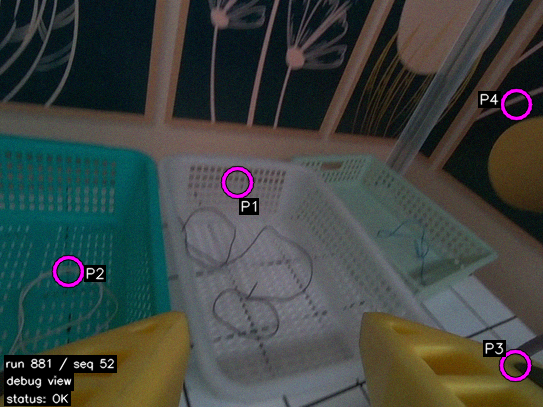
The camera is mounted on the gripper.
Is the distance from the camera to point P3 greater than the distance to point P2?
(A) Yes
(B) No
B

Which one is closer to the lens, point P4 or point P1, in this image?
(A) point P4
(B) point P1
B

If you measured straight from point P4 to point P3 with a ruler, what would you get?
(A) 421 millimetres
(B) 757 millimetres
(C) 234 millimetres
B

